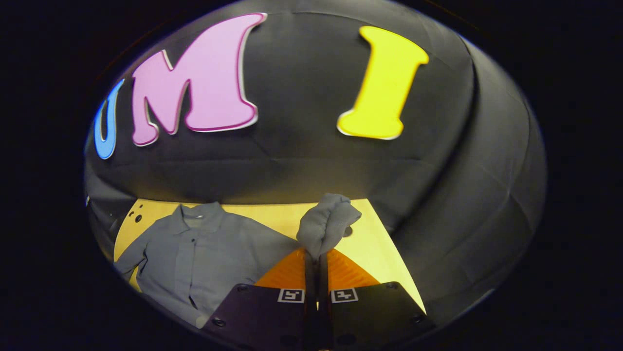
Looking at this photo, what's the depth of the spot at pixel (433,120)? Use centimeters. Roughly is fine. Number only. 26
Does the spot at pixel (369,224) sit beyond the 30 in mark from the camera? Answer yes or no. No.
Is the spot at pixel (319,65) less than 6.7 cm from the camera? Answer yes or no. No.
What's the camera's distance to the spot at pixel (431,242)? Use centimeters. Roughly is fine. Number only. 45
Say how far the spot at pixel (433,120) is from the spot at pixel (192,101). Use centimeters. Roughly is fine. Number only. 49
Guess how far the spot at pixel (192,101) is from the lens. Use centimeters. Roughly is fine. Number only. 17
